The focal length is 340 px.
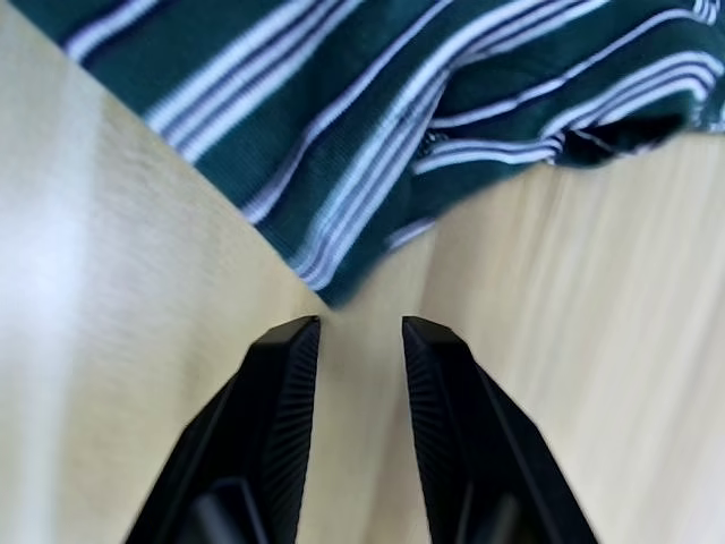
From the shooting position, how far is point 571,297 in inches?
5.41

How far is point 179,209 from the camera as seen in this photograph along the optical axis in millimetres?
89

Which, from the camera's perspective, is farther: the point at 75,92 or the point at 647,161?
the point at 647,161

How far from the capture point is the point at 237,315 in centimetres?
10.0

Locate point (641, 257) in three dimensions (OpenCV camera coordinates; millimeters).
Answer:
(115, -14, 143)

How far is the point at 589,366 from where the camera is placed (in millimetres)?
148

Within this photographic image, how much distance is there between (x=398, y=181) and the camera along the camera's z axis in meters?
0.096

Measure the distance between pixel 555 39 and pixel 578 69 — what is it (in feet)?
0.041

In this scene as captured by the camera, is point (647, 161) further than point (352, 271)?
Yes

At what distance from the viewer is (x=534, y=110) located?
0.349ft

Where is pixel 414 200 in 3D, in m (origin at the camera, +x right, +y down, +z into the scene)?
(0.015, -0.027, 0.103)

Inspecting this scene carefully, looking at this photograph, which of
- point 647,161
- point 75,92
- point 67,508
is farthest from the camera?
point 647,161

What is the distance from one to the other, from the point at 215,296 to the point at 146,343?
2.3 centimetres

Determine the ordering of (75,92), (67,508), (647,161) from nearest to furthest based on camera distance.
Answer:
(75,92), (67,508), (647,161)

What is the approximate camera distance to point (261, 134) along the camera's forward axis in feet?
0.260

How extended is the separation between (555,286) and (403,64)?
0.320 ft

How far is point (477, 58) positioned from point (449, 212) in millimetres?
42

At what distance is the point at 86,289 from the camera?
0.088 m

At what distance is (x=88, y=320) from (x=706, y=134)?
0.749ft

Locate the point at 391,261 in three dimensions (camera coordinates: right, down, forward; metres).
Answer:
(0.009, -0.010, 0.107)

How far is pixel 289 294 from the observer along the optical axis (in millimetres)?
104

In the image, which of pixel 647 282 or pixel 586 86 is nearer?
pixel 586 86

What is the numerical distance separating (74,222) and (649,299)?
206 millimetres
